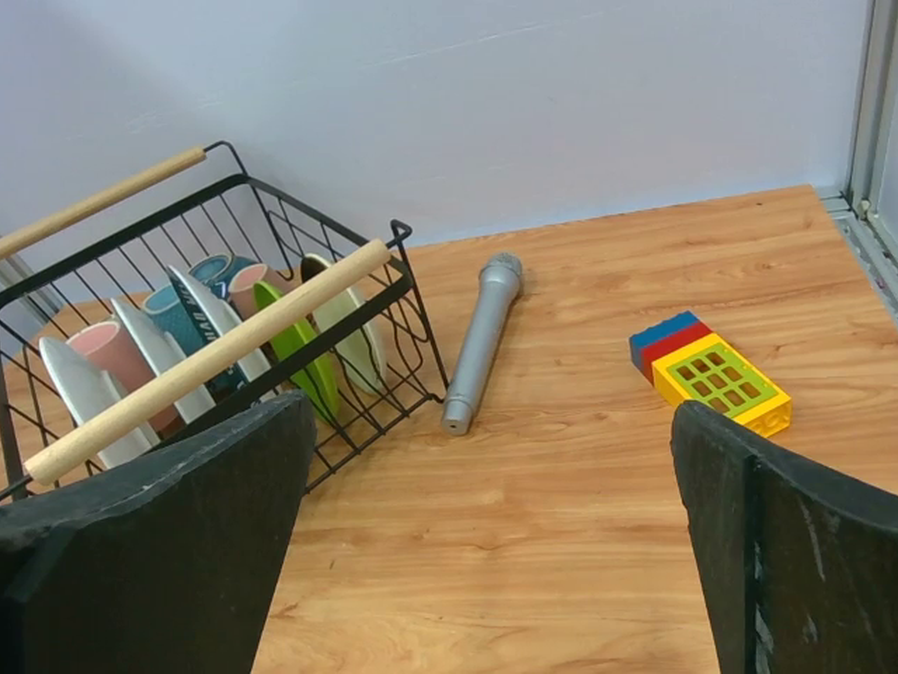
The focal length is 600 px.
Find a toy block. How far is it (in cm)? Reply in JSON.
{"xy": [692, 333], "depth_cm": 53.3}
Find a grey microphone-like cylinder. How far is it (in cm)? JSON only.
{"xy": [501, 273], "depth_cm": 65.5}
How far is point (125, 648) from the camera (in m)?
0.079
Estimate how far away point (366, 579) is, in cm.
46.0
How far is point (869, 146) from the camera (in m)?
0.678
